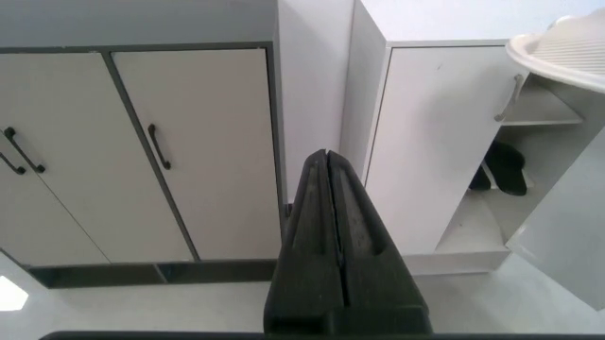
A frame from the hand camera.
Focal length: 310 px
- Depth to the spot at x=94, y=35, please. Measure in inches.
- about 18.3 inches
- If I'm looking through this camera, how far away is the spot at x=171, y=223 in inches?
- about 28.2 inches
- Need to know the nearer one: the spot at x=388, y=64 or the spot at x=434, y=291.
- the spot at x=388, y=64
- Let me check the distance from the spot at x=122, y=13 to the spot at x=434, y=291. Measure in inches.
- about 40.5 inches
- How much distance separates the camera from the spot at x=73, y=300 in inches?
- about 34.8 inches
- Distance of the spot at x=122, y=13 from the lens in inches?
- about 21.3 inches
